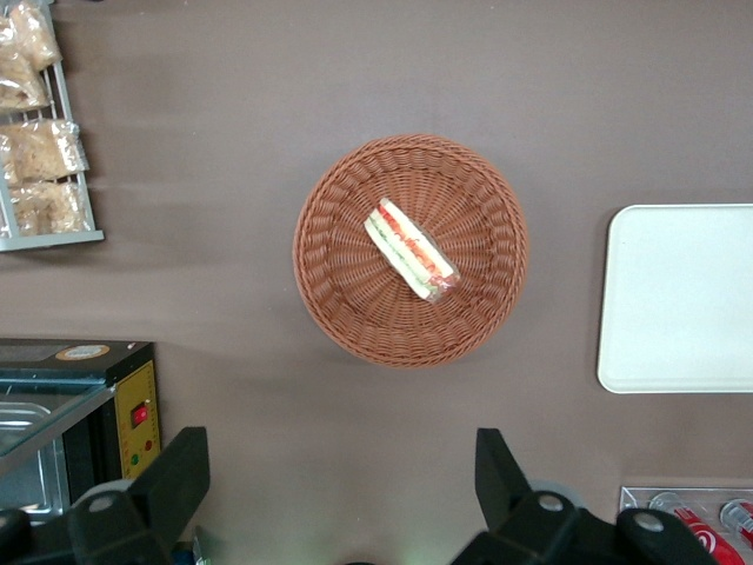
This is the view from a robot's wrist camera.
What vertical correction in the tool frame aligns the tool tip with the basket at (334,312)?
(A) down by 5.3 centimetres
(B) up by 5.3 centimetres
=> A
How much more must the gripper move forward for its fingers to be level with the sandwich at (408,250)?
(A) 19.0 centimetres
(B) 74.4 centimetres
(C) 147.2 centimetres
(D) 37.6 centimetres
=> D
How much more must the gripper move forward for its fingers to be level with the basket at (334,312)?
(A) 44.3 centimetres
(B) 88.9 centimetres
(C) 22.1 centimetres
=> A
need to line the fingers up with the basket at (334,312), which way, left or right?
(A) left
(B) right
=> A
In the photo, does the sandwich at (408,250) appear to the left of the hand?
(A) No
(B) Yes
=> A
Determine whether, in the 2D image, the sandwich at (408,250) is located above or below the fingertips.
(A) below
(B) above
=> B
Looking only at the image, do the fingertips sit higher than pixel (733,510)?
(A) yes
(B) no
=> A
